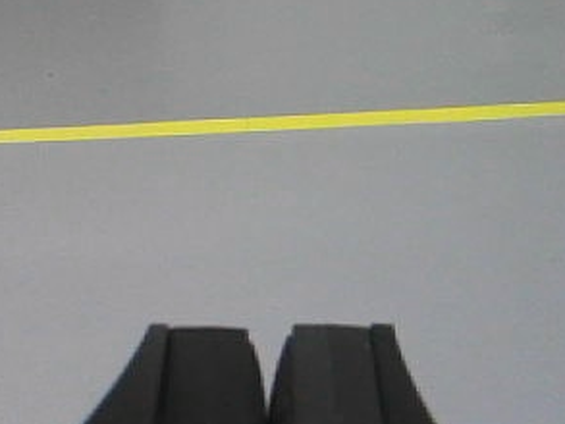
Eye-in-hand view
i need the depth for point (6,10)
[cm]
243.5 cm
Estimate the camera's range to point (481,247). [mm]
1554 mm
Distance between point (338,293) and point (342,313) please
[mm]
63 mm
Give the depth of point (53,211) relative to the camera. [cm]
169.0 cm
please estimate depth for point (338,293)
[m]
1.474 m
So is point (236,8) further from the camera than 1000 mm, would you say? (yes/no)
yes
